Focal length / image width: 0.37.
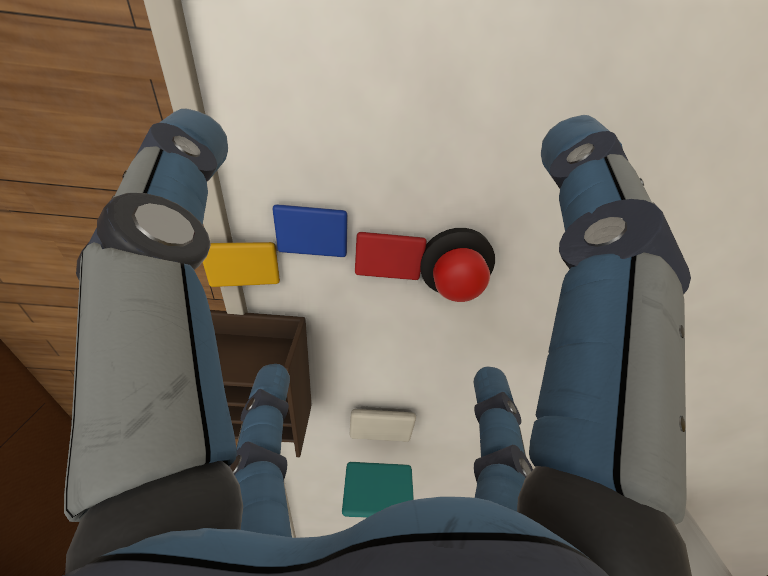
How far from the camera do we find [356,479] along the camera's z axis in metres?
0.443

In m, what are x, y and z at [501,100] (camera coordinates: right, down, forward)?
(0.091, -0.145, 0.237)

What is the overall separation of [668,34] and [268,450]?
357mm

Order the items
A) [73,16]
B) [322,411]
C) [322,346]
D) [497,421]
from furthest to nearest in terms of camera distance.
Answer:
[73,16]
[322,411]
[322,346]
[497,421]

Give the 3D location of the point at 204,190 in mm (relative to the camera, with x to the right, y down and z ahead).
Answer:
(-47, -25, 80)

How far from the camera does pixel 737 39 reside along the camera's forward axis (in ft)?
0.705

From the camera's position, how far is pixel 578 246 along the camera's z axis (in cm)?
6.3

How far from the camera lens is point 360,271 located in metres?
0.321

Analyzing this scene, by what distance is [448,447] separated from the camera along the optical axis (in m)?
0.549

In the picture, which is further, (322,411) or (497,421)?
(322,411)

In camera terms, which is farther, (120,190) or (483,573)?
(120,190)

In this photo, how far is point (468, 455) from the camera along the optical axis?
56.5 cm

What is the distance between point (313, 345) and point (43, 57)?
1386 millimetres

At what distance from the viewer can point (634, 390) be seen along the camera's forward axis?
4.2cm

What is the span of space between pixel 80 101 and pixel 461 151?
1.432 m

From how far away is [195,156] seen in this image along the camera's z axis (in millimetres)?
81

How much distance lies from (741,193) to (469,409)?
1.285ft

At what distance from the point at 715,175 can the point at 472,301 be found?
237 mm

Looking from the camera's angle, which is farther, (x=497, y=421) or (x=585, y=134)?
(x=497, y=421)

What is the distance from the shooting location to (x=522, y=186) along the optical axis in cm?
27.6

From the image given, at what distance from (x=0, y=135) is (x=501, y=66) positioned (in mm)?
1743

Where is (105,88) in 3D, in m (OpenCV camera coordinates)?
(-0.920, -0.659, 1.010)

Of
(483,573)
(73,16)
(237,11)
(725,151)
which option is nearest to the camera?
(483,573)
